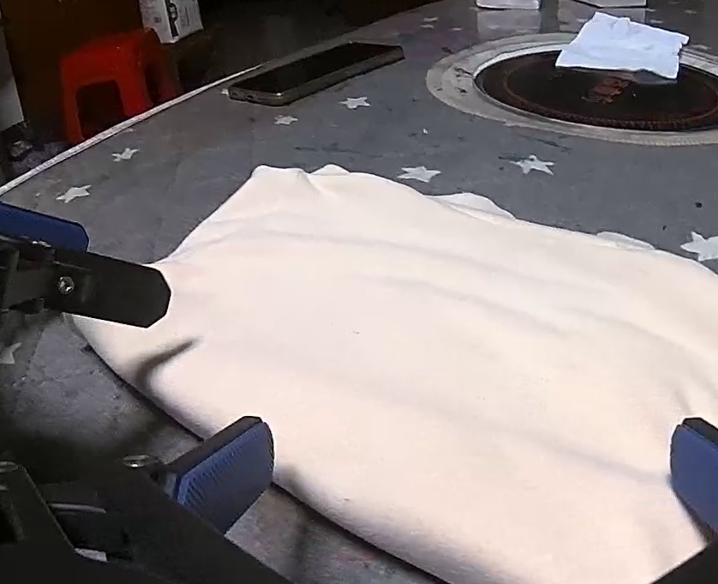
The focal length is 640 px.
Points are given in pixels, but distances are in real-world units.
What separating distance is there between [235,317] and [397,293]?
5.9 centimetres

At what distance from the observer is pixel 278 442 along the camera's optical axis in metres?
0.18

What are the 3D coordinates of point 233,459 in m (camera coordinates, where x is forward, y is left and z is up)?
(0.119, 0.025, -0.032)

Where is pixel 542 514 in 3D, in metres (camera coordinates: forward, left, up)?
(0.142, -0.043, -0.054)

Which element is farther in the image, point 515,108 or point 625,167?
point 515,108

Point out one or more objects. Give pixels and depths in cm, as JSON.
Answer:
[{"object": "red stool", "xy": [116, 80], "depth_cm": 180.6}]

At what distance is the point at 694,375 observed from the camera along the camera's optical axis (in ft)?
0.56

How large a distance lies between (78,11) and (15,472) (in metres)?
2.27

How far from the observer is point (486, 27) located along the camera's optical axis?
66.1 cm

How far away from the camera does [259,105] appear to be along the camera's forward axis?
0.50 meters

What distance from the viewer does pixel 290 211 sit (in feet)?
0.92

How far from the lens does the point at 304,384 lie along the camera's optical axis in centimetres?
19.4

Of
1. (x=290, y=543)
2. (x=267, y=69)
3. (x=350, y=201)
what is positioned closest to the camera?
(x=290, y=543)

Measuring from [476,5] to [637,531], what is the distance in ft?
2.59

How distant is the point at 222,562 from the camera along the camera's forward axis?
2.64 inches

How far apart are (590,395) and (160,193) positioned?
291mm

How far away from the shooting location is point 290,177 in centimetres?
29.4

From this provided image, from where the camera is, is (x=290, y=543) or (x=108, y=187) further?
(x=108, y=187)
